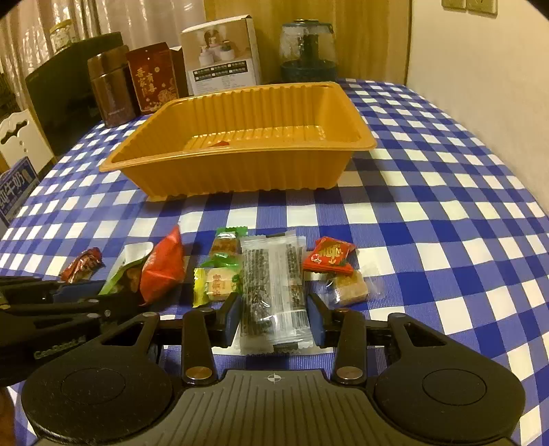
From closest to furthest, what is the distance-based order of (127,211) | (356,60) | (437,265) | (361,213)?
1. (437,265)
2. (361,213)
3. (127,211)
4. (356,60)

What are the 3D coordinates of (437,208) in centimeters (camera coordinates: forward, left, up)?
(22.6, -16.9, 3.0)

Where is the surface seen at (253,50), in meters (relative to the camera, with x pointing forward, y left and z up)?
(0.409, 0.040, 0.369)

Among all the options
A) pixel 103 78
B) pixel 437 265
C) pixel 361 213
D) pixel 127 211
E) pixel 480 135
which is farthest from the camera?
pixel 103 78

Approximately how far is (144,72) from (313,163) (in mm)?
483

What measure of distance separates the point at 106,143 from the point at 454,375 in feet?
1.965

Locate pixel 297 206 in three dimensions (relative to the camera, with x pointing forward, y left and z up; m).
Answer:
(0.242, -0.023, 0.029)

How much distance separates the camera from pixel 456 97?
0.365 m

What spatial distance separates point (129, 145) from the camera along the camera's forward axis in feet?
0.841

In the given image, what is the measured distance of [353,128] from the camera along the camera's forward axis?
0.222m

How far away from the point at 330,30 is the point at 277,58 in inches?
6.58

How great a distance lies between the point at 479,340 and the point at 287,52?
0.548 m

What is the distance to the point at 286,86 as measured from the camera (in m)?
0.330

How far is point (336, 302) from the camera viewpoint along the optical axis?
16.6 centimetres

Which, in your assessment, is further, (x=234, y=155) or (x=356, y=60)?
(x=356, y=60)

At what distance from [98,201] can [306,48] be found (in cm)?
45.5

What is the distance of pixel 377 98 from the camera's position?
1.491 feet

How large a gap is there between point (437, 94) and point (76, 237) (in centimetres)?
71.2

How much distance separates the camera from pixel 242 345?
5.21 inches

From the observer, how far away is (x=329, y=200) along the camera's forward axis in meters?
0.244

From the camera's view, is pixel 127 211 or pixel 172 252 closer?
pixel 172 252

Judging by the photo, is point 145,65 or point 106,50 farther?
point 106,50

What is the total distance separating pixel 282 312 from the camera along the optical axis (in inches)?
5.21
